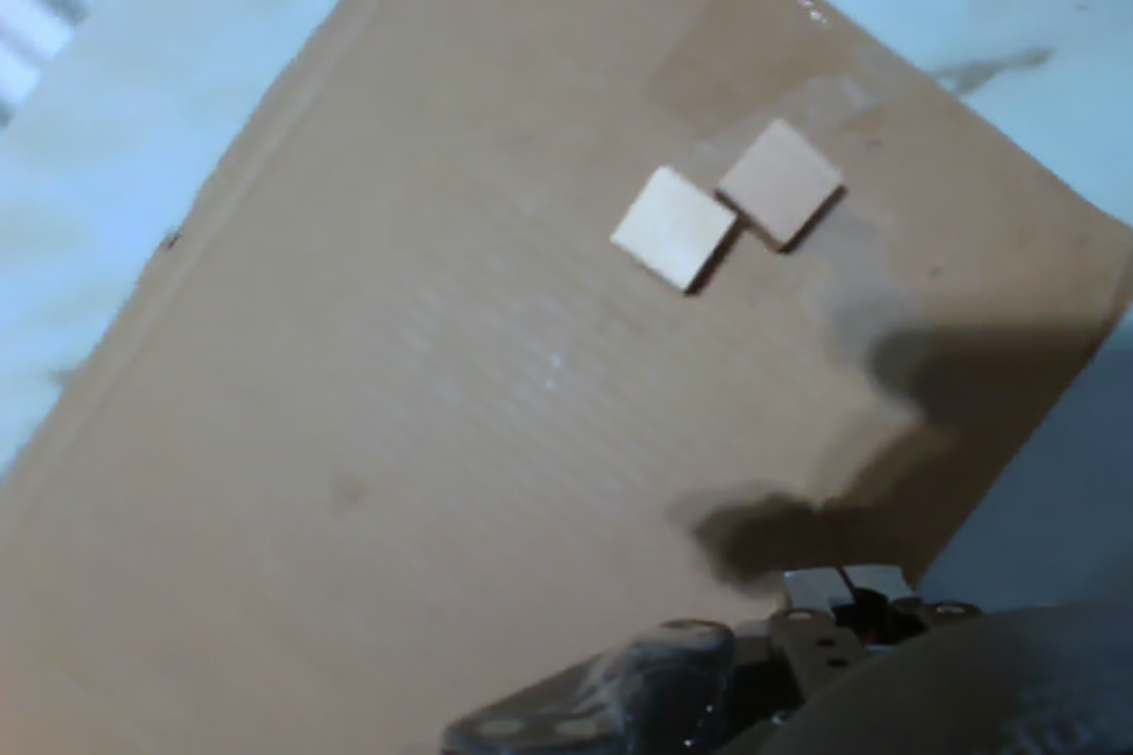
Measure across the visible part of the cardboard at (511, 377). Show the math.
True size ≈ 35.6 cm
Opposite edges: (78, 377), (1073, 377)
Size in the image = 1073 - 78 = 995 px
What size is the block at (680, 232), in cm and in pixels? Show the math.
True size ≈ 3.0 cm
Opposite edges: (636, 202), (712, 254)
Size in the image = sqrt((712 - 636)^2 + (254 - 202)^2) = 92 px
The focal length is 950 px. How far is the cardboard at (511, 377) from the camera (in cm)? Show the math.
Distance from the camera = focal length * true size / size in the image = 950 * 35.6 / 995 = 34.0 cm
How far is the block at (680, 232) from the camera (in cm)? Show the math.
Distance from the camera = focal length * true size / size in the image = 950 * 3.0 / 92 = 31.0 cm
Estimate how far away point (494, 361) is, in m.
0.340
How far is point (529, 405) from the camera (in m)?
0.341
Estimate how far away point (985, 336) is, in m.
0.339
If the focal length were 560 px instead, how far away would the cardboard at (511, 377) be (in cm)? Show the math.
Distance from the camera = focal length * true size / size in the image = 560 * 35.6 / 995 = 20.0 cm
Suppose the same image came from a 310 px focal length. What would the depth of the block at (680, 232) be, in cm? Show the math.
Distance from the camera = focal length * true size / size in the image = 310 * 3.0 / 92 = 10.1 cm
